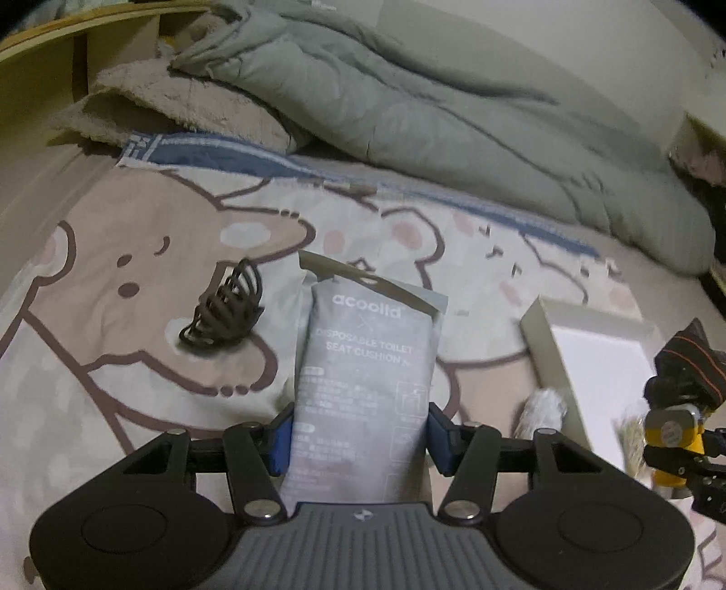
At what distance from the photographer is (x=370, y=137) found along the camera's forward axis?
568mm

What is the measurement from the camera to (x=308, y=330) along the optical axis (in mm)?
143

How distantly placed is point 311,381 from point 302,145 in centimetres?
62.4

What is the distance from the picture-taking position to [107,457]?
7.52 inches

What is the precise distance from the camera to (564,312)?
407mm

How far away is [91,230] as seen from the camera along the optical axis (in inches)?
12.01

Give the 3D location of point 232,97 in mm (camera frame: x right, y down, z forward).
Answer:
(-220, -398, 445)

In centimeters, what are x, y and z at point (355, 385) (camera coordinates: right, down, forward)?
(-0.3, 2.1, 13.2)

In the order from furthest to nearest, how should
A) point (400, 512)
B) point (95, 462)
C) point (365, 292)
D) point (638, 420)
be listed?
point (638, 420) > point (95, 462) > point (365, 292) > point (400, 512)

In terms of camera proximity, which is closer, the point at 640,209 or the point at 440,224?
the point at 440,224

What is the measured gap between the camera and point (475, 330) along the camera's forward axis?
38.5 cm

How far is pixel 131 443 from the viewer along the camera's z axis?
0.679 ft

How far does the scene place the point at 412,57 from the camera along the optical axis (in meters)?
0.658

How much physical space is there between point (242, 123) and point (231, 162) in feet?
0.272

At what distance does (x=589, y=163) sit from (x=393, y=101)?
21.18 inches

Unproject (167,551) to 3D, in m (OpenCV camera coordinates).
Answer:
(-0.034, 0.038, 0.042)

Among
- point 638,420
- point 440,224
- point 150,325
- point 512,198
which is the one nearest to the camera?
point 150,325

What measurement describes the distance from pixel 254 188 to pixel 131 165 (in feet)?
0.703

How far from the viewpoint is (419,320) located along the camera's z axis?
15.0 cm

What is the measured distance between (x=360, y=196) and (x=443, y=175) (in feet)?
0.825

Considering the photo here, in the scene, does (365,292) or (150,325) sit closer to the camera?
(365,292)

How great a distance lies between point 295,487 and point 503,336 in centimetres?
34.6

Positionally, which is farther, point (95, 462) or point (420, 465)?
point (95, 462)
